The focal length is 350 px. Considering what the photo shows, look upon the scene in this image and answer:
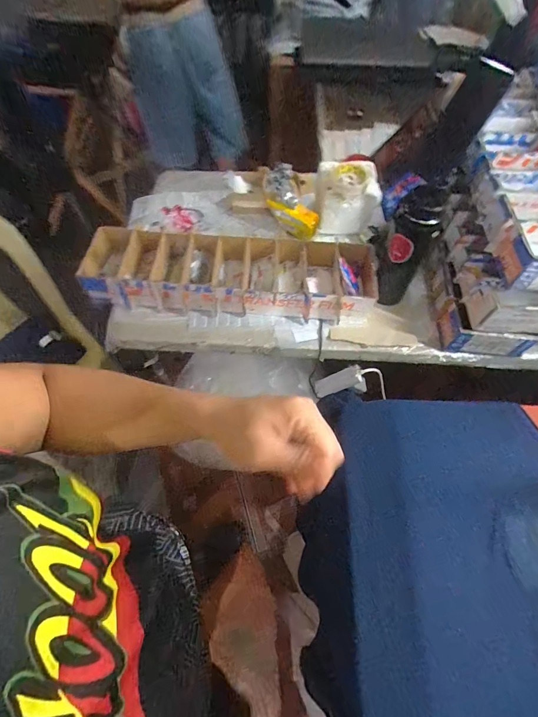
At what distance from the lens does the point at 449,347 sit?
712 millimetres

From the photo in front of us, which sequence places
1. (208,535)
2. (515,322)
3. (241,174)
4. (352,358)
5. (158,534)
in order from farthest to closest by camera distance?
(208,535) > (241,174) > (352,358) > (515,322) > (158,534)

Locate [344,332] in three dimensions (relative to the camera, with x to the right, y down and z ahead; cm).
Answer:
(16.0, -5.6, 73.8)

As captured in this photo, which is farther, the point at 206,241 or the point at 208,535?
the point at 208,535

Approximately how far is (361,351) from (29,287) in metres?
1.01

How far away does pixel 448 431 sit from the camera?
507 mm

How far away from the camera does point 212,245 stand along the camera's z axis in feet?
2.64

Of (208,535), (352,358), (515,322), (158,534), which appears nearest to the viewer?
(158,534)

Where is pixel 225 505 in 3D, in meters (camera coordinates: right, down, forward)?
(-0.159, 0.541, 1.274)

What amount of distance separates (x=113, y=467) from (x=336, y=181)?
115.5 cm

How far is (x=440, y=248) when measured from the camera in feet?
2.56

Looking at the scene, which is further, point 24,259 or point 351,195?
point 24,259

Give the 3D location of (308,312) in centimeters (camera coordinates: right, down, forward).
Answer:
(8.6, -9.9, 75.3)

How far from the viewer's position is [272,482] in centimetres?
128.2

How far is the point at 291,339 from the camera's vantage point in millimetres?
749

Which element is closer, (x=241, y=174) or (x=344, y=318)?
(x=344, y=318)

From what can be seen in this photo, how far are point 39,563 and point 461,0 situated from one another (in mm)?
2477

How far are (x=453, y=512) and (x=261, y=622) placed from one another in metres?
0.96

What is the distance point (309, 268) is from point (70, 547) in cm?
72.2

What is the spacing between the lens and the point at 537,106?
776mm

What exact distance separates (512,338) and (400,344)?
20.1cm

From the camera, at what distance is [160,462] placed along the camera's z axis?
4.390 ft

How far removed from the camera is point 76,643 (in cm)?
21.1
